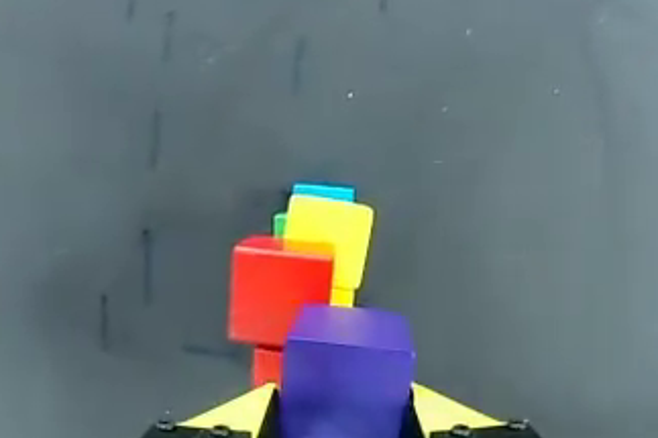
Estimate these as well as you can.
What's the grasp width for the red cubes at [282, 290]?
around 3.0 cm
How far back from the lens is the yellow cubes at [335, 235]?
around 15.4 cm
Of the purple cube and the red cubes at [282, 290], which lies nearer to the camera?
the purple cube
